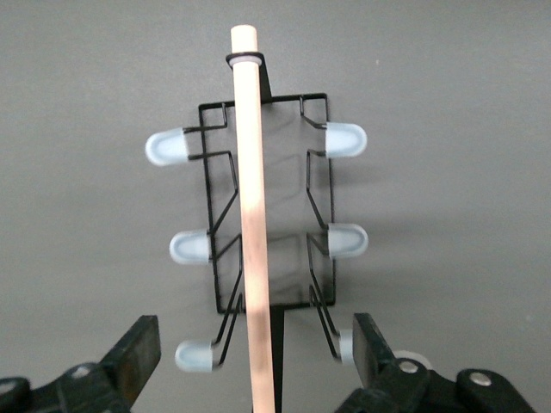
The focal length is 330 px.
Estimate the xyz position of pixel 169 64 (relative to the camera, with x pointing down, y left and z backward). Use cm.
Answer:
(-14.6, 11.0, -33.4)

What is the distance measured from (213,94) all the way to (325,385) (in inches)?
13.73

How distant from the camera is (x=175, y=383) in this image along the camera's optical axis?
0.387 m

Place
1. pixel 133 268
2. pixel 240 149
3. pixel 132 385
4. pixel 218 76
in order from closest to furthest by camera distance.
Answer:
1. pixel 132 385
2. pixel 240 149
3. pixel 218 76
4. pixel 133 268

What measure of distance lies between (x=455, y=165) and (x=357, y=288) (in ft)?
0.549

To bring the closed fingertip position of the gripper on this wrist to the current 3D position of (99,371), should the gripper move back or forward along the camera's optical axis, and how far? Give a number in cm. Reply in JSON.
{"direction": "back", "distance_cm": 5.7}

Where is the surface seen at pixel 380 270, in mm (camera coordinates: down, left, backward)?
(66, -112, -366)

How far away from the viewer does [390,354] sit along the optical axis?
4.58 inches

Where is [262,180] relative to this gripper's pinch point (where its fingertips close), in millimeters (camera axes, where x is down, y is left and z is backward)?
(-78, -2, -16)

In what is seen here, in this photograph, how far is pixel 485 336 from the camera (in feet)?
1.238

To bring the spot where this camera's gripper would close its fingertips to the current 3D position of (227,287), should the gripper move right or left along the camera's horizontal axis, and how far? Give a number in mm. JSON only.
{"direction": "left", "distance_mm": 45}

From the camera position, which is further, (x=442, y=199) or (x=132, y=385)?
(x=442, y=199)

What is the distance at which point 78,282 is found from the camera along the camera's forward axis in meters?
0.369

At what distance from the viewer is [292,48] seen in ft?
1.086

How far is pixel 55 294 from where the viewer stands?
0.371 metres

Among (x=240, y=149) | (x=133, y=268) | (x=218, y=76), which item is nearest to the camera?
(x=240, y=149)

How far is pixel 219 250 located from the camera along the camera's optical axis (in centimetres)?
36.2

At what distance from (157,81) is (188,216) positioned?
5.57 inches

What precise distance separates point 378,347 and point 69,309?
0.378 metres

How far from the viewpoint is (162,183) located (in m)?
0.352

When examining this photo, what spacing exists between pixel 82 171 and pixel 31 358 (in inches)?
9.00

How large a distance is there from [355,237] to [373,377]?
10.2 centimetres

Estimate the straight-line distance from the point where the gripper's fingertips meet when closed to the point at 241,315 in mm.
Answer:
219

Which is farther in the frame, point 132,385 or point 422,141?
point 422,141

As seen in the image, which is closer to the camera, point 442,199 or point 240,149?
point 240,149

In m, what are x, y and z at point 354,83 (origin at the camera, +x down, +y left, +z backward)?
(-0.128, -0.077, -0.336)

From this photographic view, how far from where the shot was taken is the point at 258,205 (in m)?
0.180
